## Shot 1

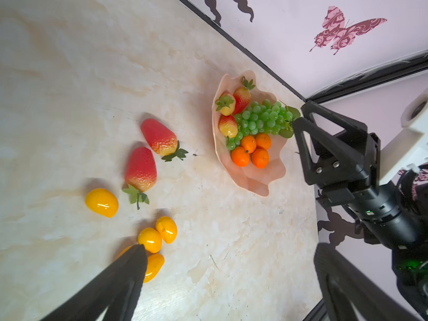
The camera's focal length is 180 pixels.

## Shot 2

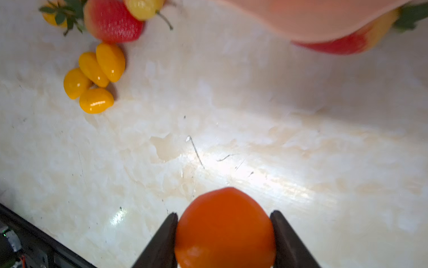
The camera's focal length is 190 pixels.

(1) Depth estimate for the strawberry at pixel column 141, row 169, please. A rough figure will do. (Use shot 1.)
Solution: 253 mm
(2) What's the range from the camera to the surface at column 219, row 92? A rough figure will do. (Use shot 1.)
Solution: 332 mm
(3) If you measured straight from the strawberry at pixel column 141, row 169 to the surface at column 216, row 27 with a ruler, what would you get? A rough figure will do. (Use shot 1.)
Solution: 395 mm
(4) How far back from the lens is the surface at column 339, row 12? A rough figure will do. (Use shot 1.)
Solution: 434 mm
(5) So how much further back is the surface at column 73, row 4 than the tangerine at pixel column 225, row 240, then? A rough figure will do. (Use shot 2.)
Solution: 109 mm
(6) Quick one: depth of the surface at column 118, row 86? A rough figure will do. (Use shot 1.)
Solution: 269 mm
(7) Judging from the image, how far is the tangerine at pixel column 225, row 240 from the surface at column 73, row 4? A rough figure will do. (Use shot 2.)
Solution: 237 mm
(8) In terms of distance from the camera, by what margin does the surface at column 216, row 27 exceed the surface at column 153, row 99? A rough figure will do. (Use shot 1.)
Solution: 146 mm
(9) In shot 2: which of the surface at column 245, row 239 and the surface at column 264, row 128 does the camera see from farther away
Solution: The surface at column 264, row 128
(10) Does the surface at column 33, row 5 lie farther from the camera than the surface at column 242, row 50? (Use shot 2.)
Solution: Yep
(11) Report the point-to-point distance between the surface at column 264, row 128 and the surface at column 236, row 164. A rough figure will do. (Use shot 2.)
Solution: 43 mm
